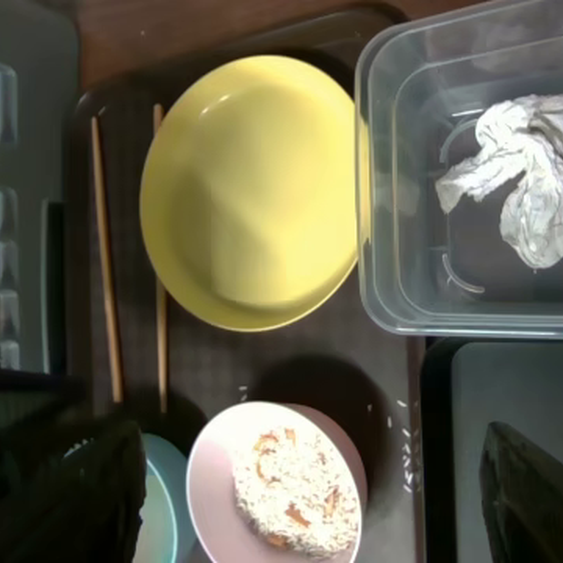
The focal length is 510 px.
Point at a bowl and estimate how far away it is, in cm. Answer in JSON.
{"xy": [246, 179], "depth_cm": 36.2}
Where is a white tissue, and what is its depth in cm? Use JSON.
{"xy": [541, 133], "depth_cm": 25.7}
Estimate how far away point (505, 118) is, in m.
0.262
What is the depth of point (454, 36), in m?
0.214
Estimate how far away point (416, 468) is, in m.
0.310
